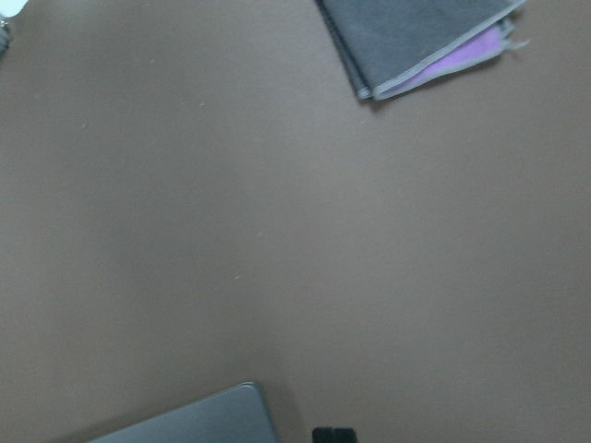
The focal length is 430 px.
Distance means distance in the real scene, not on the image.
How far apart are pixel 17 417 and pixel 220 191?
234mm

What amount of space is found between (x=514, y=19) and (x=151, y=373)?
0.38 metres

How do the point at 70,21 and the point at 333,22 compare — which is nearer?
the point at 333,22

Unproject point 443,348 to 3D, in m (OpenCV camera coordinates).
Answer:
(0.104, 0.091, 0.301)

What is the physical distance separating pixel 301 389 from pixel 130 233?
0.18 metres

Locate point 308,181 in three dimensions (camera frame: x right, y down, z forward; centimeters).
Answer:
(0.9, -3.0, 32.5)

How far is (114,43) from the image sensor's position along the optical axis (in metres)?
0.35

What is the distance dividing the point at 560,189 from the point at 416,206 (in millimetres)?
101

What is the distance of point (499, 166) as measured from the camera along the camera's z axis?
0.31 meters

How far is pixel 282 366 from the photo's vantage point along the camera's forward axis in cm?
31.0

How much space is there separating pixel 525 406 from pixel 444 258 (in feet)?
0.37

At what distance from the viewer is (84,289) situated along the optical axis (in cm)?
33.3

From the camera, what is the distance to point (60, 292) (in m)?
0.33

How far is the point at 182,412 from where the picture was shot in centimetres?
30.6

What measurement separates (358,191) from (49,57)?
0.28m

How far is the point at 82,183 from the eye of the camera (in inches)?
13.51

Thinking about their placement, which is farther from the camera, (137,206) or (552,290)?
(137,206)

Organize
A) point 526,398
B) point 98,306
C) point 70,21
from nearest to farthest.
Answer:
1. point 526,398
2. point 98,306
3. point 70,21

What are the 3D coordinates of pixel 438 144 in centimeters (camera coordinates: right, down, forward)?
(10.5, -5.6, 31.8)

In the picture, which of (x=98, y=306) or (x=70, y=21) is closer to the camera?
(x=98, y=306)

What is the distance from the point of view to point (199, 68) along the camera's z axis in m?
0.34

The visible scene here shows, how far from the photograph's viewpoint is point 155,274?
0.33 metres

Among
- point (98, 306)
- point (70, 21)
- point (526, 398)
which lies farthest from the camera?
point (70, 21)
